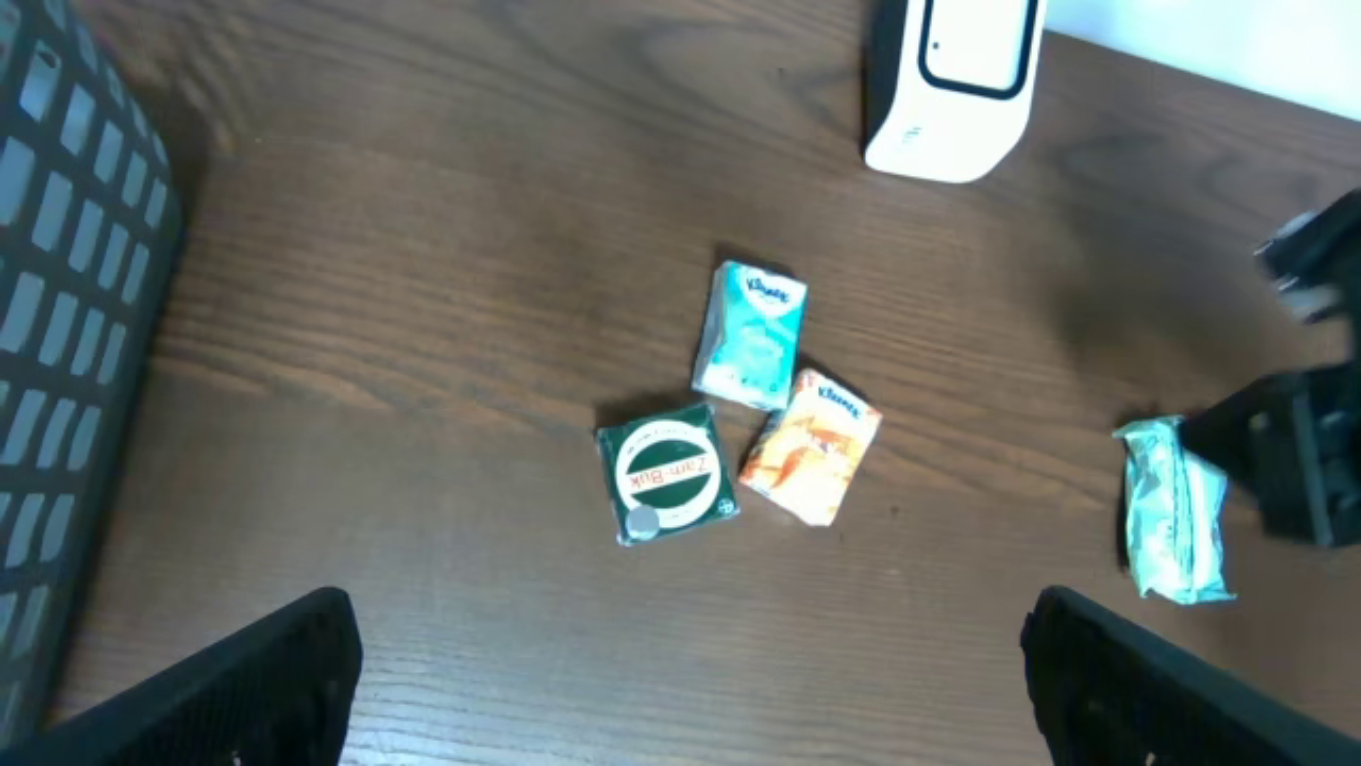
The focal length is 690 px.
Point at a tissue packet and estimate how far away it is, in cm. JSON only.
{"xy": [749, 343], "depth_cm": 37.6}
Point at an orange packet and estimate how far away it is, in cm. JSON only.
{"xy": [804, 458], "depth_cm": 37.4}
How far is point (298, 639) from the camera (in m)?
0.085
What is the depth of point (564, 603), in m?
0.362
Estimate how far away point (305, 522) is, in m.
0.342
